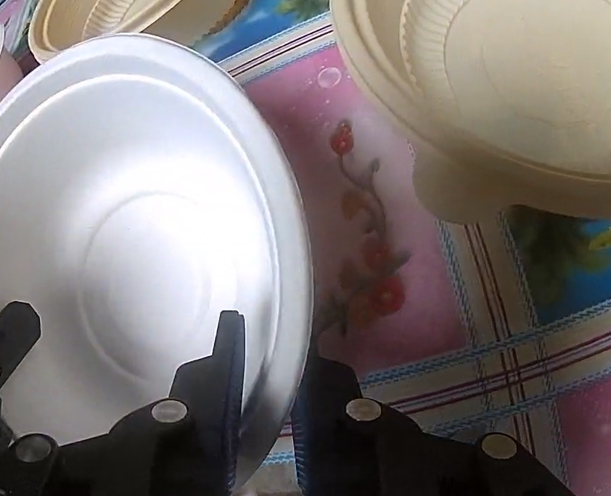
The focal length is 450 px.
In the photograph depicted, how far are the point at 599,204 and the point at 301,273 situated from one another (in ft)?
0.23

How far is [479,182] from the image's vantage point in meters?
0.09

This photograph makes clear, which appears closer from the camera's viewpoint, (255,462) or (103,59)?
(255,462)

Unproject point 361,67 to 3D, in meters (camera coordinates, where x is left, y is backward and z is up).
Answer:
(-0.015, -0.109, 0.047)

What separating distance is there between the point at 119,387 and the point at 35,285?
55mm

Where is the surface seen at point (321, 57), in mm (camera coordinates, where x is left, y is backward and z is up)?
(-8, -174, 79)

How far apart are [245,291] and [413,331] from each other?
0.05 meters

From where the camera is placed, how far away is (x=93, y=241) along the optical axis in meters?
0.17

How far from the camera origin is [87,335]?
0.17 metres

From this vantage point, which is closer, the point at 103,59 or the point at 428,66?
the point at 103,59

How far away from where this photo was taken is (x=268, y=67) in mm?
184

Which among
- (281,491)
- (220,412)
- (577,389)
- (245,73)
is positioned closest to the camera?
(220,412)

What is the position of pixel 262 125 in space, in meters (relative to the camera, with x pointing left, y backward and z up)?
(0.010, -0.101, 0.029)

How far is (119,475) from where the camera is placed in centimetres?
6.1

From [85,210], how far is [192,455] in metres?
0.13

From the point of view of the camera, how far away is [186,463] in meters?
0.07

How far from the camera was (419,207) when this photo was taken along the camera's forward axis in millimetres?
144

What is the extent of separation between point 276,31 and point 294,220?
131 mm

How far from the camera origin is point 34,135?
0.469ft

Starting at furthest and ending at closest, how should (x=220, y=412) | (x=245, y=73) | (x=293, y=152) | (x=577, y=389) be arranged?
(x=245, y=73) → (x=293, y=152) → (x=577, y=389) → (x=220, y=412)

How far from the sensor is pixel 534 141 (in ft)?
0.44

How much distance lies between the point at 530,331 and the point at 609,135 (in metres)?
0.07

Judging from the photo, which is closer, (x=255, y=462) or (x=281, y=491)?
(x=255, y=462)
